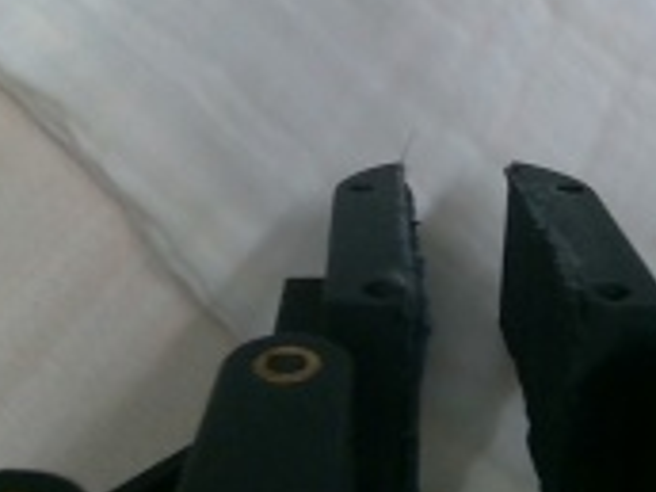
What's the camera's distance to the spot at pixel (230, 291) in millimeters? Number only.
=> 119
Depth reading at the spot at pixel (104, 387) in millimeters? Number only.
=> 117
Estimate depth: the spot at pixel (146, 246). (in millimeters) Number only.
=> 121
What's the camera depth reading for the spot at pixel (82, 268) in millimeters? Number only.
=> 120
Report the depth value at the spot at pixel (20, 303). (in millimeters) Number only.
=> 120
